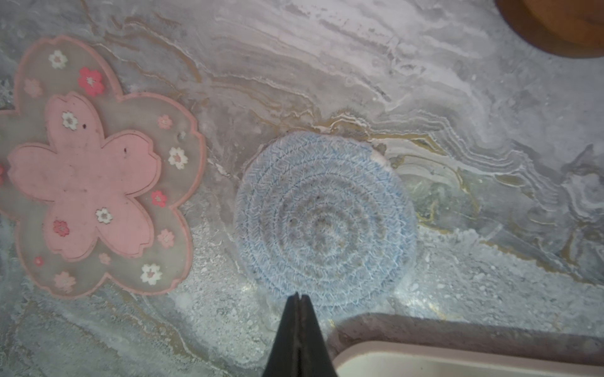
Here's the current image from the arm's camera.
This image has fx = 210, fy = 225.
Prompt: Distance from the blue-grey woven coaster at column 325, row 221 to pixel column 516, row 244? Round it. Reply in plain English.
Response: They're about 11 centimetres apart.

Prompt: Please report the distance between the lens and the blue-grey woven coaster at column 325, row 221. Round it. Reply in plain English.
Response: It's roughly 13 centimetres from the lens.

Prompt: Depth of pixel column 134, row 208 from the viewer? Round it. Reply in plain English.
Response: I'd estimate 14 centimetres.

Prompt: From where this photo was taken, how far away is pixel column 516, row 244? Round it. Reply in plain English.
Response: Maybe 12 centimetres.

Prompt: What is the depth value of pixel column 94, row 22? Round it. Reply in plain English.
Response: It's about 12 centimetres away.

